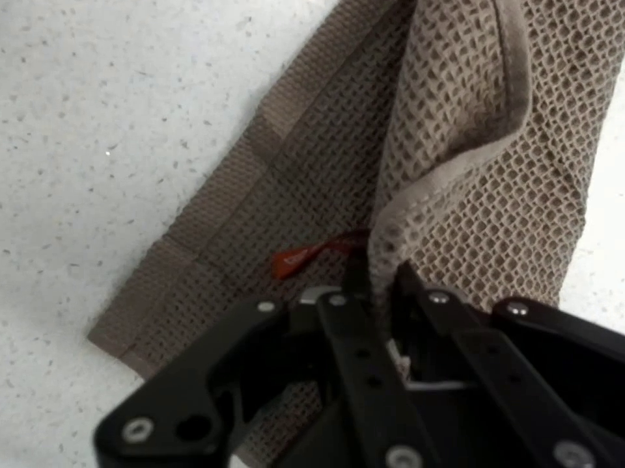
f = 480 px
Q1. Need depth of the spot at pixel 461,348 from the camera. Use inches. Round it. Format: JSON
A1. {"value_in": 4}

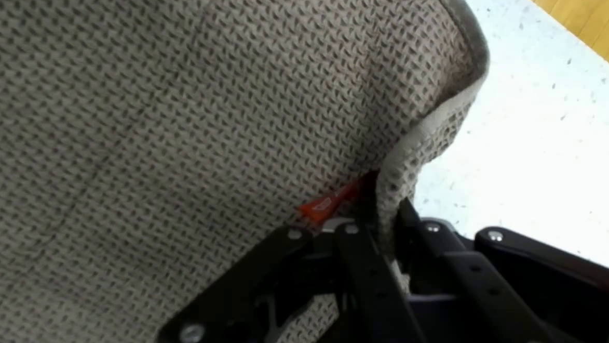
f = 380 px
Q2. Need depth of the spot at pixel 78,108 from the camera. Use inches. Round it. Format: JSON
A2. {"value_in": 6}

